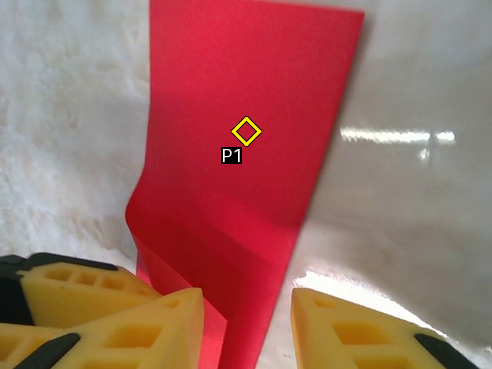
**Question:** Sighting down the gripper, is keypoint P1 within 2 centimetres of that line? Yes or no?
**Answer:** No

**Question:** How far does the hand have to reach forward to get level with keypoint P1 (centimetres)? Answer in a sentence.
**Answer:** Keypoint P1 lies ahead of the gripper tips, along the gripper axis, by 4.6 centimetres.

